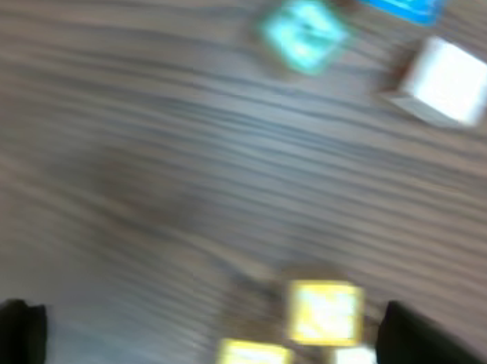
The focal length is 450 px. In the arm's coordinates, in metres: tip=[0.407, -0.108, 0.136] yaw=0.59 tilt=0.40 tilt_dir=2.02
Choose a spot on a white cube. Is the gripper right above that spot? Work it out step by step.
White cube: at (451, 83)
Spot straight below the gripper: (176, 215)
Offset right in the image ≈ 0.126 m
Offset up in the image ≈ 0.067 m
Image right, in the arm's axes = (cos(yaw), sin(yaw)) = (cos(0.59), sin(0.59)) = (0.831, 0.556)
Image up, in the arm's axes = (-sin(yaw), cos(yaw)) = (-0.556, 0.831)
Move = offset right * image right + offset up * image up = 0.126 * (0.831, 0.556) + 0.067 * (-0.556, 0.831) = (0.067, 0.126) m
New position = tip + move = (0.407, -0.108) + (0.067, 0.126) = (0.474, 0.018) m
Distance to move = sqrt(0.067^2 + 0.126^2) = 0.143 m
Lined up (within 0.02 m)? 0.143 >= 0.02, so no
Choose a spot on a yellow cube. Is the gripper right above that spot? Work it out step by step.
Yellow cube: at (255, 361)
Spot straight below the gripper: (176, 215)
Offset right in the image ≈ 0.039 m
Offset up in the image ≈ -0.066 m
Image right, in the arm's axes = (cos(yaw), sin(yaw)) = (cos(0.59), sin(0.59)) = (0.831, 0.556)
Image up, in the arm's axes = (-sin(yaw), cos(yaw)) = (-0.556, 0.831)
Move = offset right * image right + offset up * image up = 0.039 * (0.831, 0.556) + (-0.066) * (-0.556, 0.831) = (0.069, -0.033) m
New position = tip + move = (0.407, -0.108) + (0.069, -0.033) = (0.476, -0.141) m
Distance to move = sqrt(0.069^2 + (-0.033)^2) = 0.076 m
Lined up (within 0.02 m)? 0.076 >= 0.02, so no
